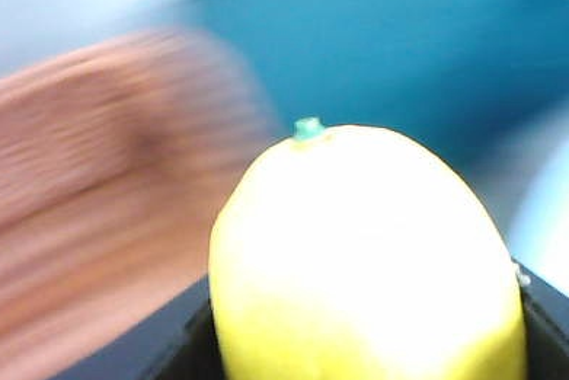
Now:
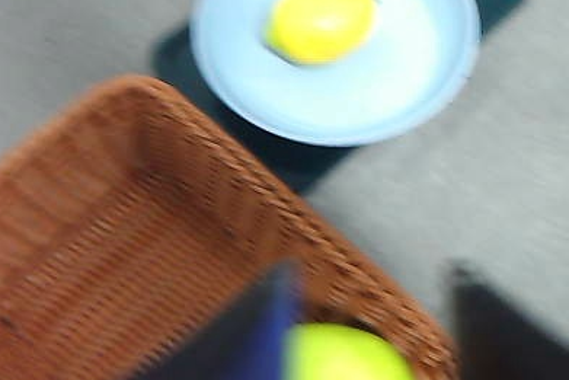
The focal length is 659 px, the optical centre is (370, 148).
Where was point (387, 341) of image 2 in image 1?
out of view
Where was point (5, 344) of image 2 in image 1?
out of view
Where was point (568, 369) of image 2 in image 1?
on the gripper
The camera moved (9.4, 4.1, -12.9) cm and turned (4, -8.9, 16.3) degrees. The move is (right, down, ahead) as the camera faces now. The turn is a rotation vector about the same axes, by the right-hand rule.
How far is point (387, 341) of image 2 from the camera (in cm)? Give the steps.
Same point in image 1: out of view, so can't triangulate
Depth by eye ~ 35.2 cm
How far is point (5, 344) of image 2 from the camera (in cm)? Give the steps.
Same point in image 1: out of view, so can't triangulate
Depth by eye ~ 38.2 cm
